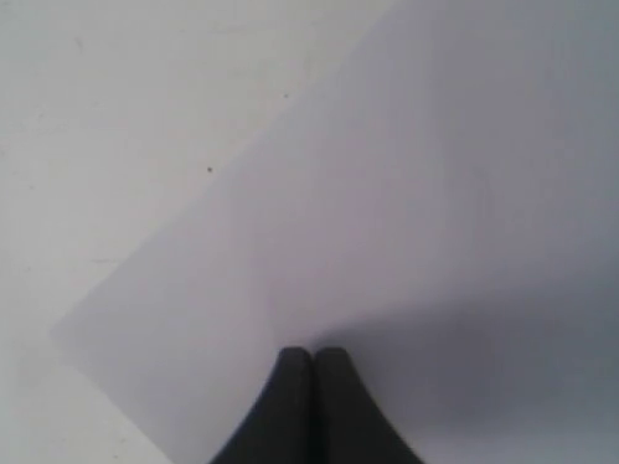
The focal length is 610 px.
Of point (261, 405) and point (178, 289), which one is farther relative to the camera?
point (178, 289)

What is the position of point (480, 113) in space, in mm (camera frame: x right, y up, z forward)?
(32, 22, 116)

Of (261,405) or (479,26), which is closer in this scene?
(261,405)

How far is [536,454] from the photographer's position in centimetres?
12.4

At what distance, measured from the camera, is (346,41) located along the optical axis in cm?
11.4

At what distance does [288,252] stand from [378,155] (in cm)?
2.5

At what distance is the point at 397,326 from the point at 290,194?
3.3 cm

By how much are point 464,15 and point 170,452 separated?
10.1cm

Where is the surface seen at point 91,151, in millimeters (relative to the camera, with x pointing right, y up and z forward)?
(-41, 15, 115)

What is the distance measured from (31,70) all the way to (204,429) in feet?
0.25

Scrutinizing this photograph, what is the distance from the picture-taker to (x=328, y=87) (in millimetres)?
115

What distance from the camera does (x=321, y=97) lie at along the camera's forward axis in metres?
0.12

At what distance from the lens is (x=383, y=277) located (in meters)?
0.12

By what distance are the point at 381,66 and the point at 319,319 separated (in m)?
0.05

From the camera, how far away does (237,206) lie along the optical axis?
117 mm

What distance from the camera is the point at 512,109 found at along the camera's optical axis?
0.12 metres

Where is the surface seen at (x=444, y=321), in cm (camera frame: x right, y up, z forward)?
(2.7, -1.8, 12.0)

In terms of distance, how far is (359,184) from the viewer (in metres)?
0.12

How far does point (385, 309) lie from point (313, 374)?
0.02 metres

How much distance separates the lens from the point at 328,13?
0.11m
